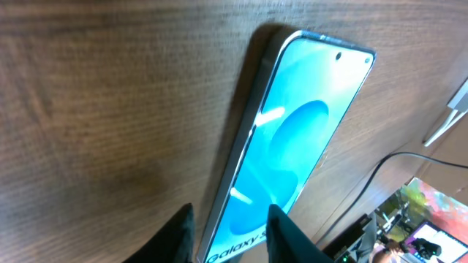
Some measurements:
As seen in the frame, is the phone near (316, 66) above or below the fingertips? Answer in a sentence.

In the frame, the phone near (316, 66) is above the fingertips.

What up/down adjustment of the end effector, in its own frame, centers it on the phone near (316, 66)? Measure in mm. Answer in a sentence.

For the arm to point straight at the phone near (316, 66), its up/down shift in the gripper's own frame is 54 mm up.

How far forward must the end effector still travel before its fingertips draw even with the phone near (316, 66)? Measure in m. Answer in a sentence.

The remaining forward travel before the fingers are even with the phone near (316, 66) is 0.024 m.

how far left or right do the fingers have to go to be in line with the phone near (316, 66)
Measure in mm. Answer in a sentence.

Taken left-right from the claw, the phone near (316, 66) is located 33 mm right.

